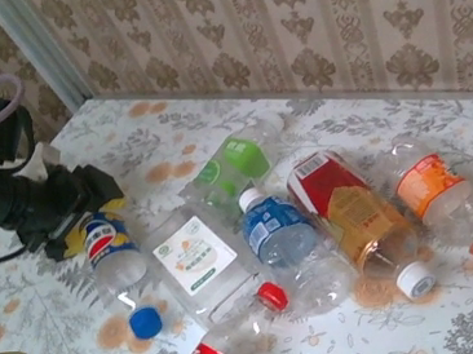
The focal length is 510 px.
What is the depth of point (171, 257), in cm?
52.8
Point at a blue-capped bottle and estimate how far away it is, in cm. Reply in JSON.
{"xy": [114, 255], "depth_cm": 54.7}
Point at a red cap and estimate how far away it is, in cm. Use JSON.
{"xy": [272, 293], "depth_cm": 47.0}
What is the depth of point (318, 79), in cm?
73.2
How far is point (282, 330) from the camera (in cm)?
49.0
